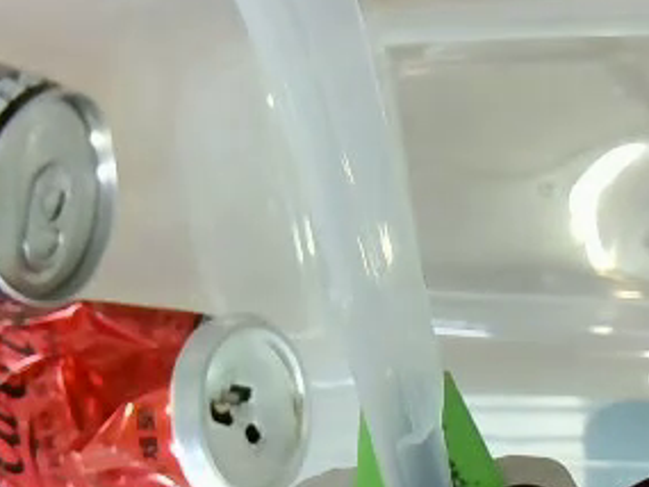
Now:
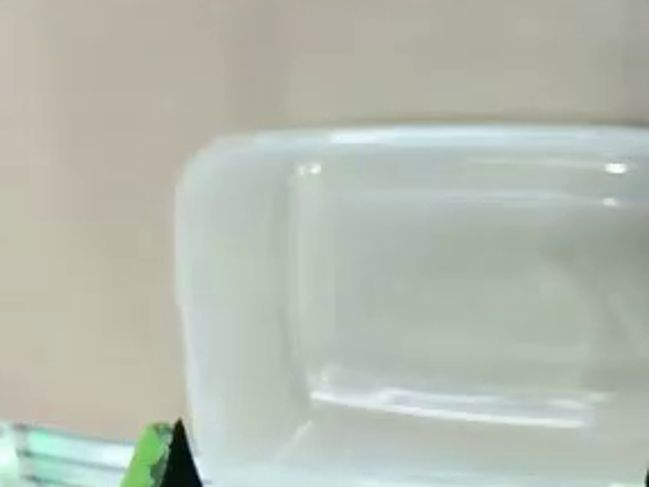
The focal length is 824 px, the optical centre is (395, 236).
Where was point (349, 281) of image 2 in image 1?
[429, 174]
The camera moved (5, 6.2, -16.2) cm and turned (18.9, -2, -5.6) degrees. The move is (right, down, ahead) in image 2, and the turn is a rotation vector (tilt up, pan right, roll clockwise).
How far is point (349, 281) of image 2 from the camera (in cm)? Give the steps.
Same point in image 1: (429, 174)
Lens distortion: small
With the camera's turn undone = (429, 174) rotated by (-18.9, 2, 5.6) degrees = (452, 456)
Shift in y = 456 - 281 = 175 px
Pixels from centre = 456 - 236 = 220 px
Depth = (focal length * move down - pixels from centre * move ahead) / shift = (824 * 6.2 - 220 * (-16.2)) / 175 = (5108.8 - (-3564)) / 175 = 8672.8 / 175 = 49.6 cm
